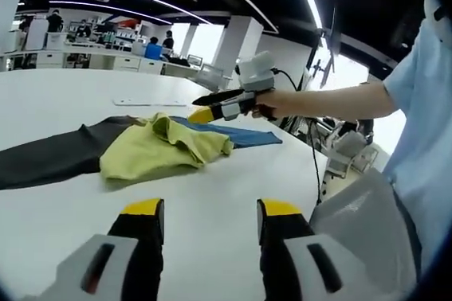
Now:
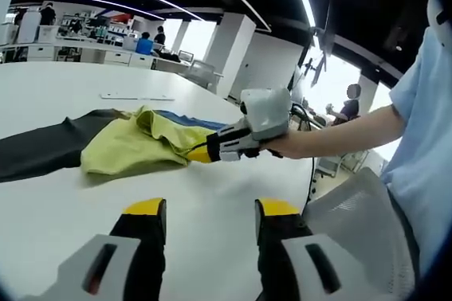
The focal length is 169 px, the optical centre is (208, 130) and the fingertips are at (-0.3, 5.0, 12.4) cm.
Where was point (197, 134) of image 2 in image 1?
[212, 139]
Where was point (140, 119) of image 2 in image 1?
[156, 126]
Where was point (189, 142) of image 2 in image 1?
[204, 147]
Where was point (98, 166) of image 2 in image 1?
[117, 172]
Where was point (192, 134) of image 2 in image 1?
[207, 139]
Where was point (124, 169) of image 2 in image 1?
[143, 174]
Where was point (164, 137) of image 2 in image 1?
[182, 142]
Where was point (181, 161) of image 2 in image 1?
[197, 165]
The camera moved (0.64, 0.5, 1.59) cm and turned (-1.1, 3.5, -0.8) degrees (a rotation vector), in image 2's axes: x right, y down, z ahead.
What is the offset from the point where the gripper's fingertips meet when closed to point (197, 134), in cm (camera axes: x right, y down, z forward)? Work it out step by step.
Match in image 1: (212, 139)
Lens distortion: small
Corrected for the turn = (212, 139) rotated by (1.1, -3.5, 0.8) degrees = (202, 136)
Shift in x = 202 - 197 = 5 px, too small to triangulate
Depth ≈ 36.9 cm
Right of the camera = (x - centre x) × depth / focal length = (197 - 208) × 36.9 / 169 = -2.4 cm
Down from the camera = (y - centre y) × depth / focal length = (134 - 130) × 36.9 / 169 = 0.9 cm
Offset = (right, down, depth) - fingertips = (-2.4, 0.9, 36.9) - (-0.3, 5.0, 12.4) = (-2.1, -4.1, 24.5) cm
Between the fingers? no
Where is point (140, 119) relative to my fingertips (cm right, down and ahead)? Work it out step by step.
Match in image 1: (156, 126)
Lens distortion: small
Corrected for the turn = (156, 126) rotated by (1.1, -3.5, 0.8) degrees = (145, 122)
Shift in x = 145 - 140 = 5 px, too small to triangulate
Depth ≈ 33.6 cm
Right of the camera ≈ -14.4 cm
Down from the camera ≈ -2.2 cm
Offset = (right, down, depth) - fingertips = (-14.4, -2.2, 33.6) - (-0.3, 5.0, 12.4) = (-14.1, -7.2, 21.2) cm
Between the fingers? no
